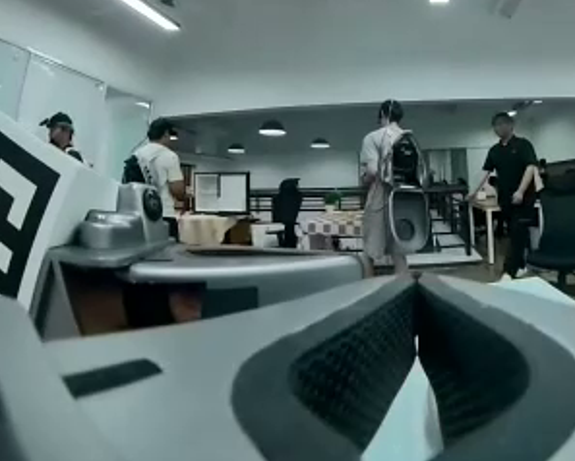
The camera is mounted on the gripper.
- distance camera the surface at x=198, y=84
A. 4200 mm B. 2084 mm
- A
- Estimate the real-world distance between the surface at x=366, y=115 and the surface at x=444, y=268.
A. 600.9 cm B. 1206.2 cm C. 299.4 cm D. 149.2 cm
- C
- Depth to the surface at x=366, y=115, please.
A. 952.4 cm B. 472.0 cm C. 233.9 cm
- B
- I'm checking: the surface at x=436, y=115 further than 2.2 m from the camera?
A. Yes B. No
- A
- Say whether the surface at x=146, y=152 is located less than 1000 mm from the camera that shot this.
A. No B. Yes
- A
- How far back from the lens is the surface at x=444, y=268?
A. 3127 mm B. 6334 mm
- A
